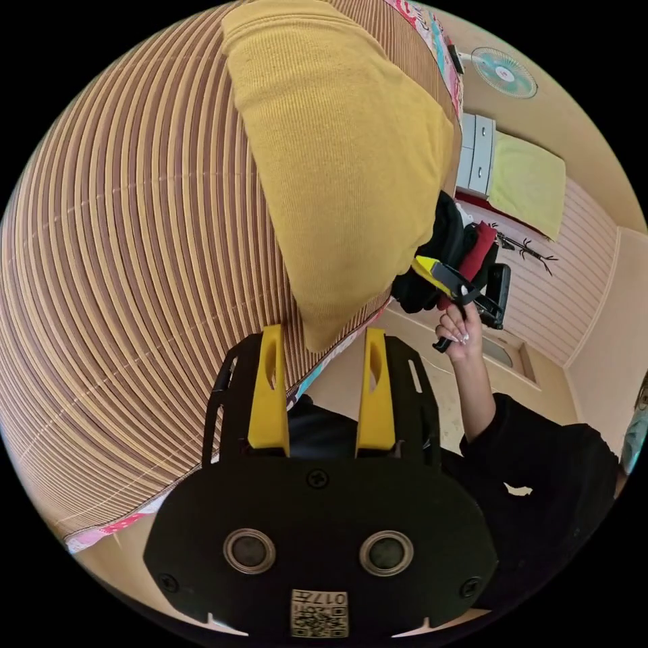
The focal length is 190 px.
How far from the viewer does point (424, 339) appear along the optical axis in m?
1.701

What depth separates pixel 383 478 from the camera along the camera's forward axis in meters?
0.045

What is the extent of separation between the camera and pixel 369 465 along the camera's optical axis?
0.049 m

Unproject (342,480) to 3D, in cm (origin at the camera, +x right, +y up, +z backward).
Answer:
(0.5, -4.4, -4.5)

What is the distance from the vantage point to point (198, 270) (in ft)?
0.275

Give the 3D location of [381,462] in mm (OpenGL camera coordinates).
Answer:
(17, -41, -50)

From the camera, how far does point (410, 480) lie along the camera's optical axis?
0.044 metres

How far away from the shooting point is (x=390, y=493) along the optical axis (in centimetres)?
4.1

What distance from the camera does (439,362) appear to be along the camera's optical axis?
1.442m

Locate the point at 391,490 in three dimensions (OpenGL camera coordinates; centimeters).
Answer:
(1.9, -4.7, -4.2)

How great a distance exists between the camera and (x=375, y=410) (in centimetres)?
7.3

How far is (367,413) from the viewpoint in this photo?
0.073 m
